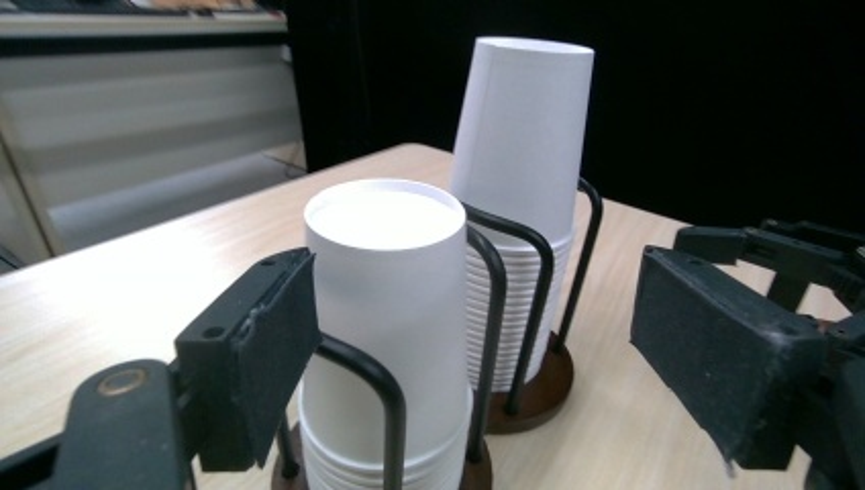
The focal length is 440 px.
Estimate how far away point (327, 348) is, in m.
0.123
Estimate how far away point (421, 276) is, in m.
0.136
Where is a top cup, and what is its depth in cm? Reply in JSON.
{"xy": [517, 150], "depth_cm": 19.6}
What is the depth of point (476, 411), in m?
0.207
